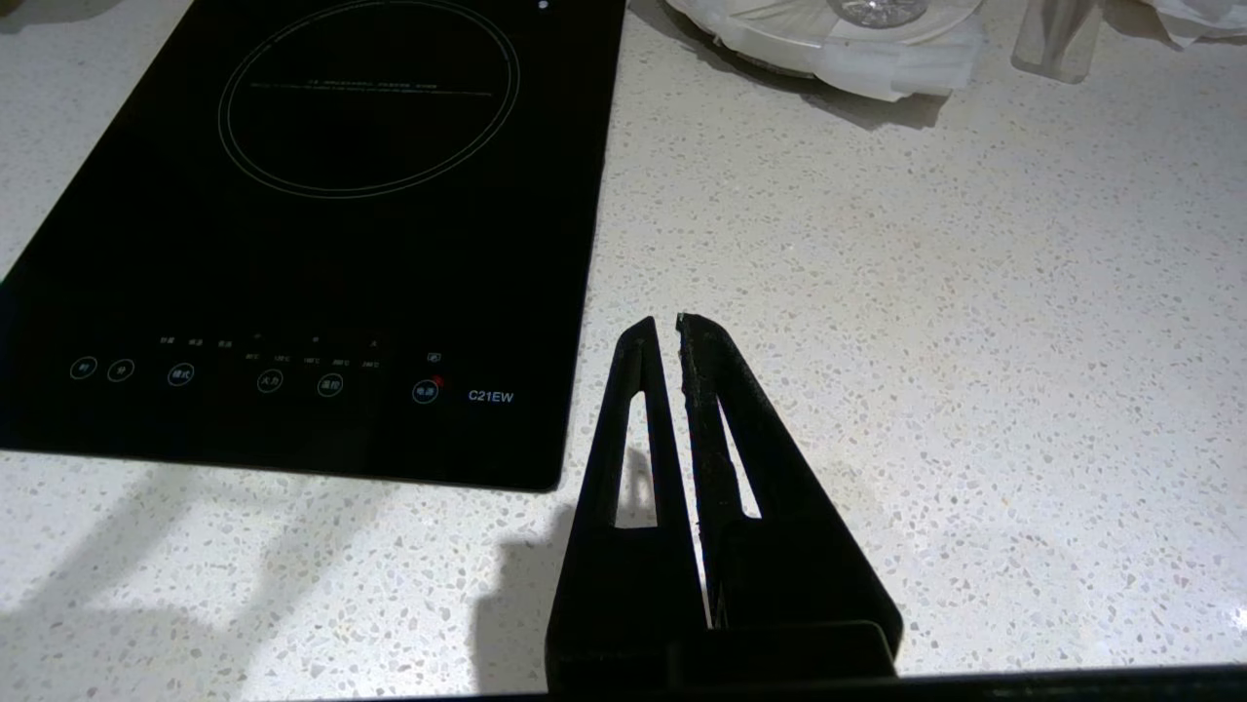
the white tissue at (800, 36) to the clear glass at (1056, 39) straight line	18.3 centimetres.
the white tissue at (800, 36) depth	37.6 centimetres.
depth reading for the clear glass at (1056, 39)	41.1 centimetres.
